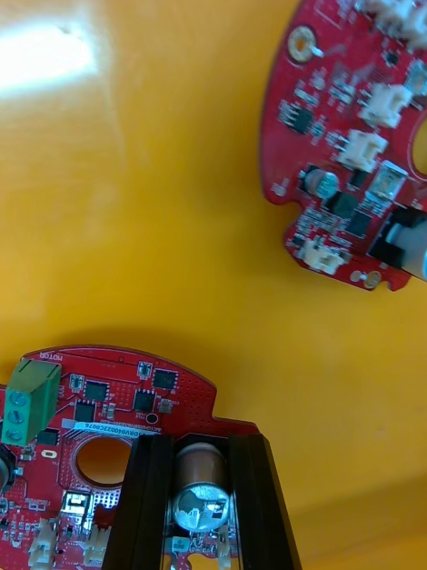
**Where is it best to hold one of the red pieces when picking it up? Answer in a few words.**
By its edges, avoiding the components

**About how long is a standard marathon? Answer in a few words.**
About 42 kilometres

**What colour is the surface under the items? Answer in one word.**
Yellow

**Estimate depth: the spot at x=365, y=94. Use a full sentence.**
The image puts the spot at x=365, y=94 at a depth of 8.3 centimeters.

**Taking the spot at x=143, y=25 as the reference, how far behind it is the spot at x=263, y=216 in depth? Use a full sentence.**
The distance from the camera to the spot at x=263, y=216 minus the distance to the spot at x=143, y=25 comes out to 2.4 centimeters.

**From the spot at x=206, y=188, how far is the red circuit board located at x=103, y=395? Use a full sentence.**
The red circuit board located at x=103, y=395 lies at a distance from the spot at x=206, y=188 of about 6.4 centimeters.

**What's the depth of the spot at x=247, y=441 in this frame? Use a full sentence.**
The scene depth at the spot at x=247, y=441 is 9.9 centimeters.

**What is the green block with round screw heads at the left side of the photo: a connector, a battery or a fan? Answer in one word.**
Connector

